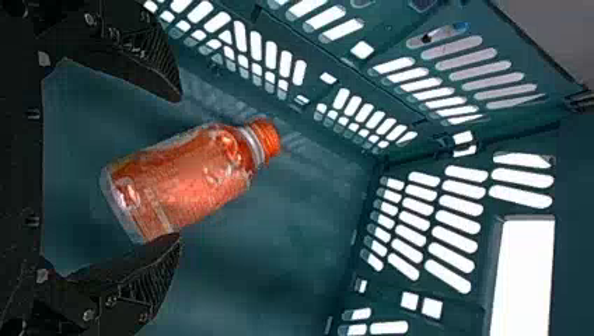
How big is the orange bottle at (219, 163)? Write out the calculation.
Actual size ≈ 13.1 cm
Opposite edges: (113, 211), (278, 137)
Size in the image = √((278 - 113)² + (211 - 137)²) = 181 px
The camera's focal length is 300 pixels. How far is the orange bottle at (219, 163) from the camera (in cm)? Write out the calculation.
Depth = focal length × actual size / size in the image = 300 × 13.1 / 181 = 21.7 cm
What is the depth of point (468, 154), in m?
0.252
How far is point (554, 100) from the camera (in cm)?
18.7
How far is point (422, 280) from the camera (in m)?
0.234
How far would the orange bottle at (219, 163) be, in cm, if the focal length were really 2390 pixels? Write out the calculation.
Depth = focal length × actual size / size in the image = 2390 × 13.1 / 181 = 173.0 cm
